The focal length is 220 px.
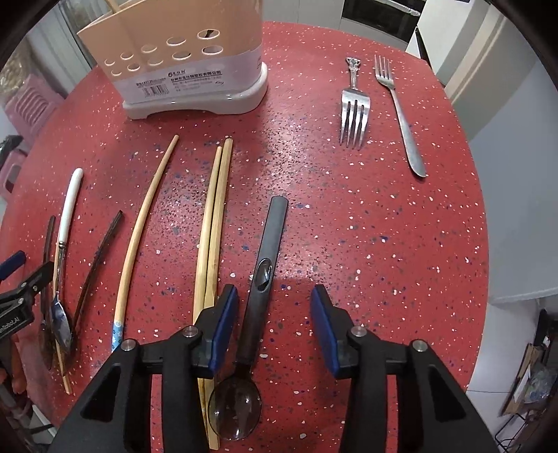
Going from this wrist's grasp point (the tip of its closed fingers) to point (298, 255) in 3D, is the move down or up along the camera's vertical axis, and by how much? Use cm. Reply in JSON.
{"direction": "up", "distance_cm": 2.5}

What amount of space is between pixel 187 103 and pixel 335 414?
0.892 feet

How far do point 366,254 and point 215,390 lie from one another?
0.429ft

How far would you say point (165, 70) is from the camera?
0.116 meters

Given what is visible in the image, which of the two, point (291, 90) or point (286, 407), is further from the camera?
point (291, 90)

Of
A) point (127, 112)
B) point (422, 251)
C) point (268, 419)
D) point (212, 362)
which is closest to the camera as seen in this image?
point (212, 362)

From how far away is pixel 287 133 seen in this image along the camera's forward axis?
161mm

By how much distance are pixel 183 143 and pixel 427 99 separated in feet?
1.006

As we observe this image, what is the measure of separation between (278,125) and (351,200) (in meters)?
0.087

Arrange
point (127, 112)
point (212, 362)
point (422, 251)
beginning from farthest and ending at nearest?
point (127, 112) > point (422, 251) > point (212, 362)

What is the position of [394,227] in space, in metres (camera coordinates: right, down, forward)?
(0.090, -0.008, 0.139)

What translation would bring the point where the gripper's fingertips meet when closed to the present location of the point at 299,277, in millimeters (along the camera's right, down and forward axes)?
(15, -12, 2)

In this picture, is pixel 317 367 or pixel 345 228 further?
pixel 345 228

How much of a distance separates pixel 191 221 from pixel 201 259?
3.0 centimetres

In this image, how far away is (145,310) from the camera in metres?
0.124

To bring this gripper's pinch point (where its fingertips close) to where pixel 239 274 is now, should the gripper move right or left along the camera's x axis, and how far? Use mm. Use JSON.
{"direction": "left", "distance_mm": 22}

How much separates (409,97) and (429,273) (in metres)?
0.215

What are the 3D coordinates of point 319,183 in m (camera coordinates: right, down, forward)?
(0.033, -0.039, 0.148)

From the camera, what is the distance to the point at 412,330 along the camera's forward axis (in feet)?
0.391

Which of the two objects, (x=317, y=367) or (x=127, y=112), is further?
(x=127, y=112)

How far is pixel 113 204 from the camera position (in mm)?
146

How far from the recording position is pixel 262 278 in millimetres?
127

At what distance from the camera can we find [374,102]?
0.577ft

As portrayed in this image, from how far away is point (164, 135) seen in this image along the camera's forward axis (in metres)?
0.164

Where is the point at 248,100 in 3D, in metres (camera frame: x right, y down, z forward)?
(-0.021, -0.117, 0.156)

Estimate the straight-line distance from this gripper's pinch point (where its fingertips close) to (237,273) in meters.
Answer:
0.027

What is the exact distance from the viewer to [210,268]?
0.419 feet
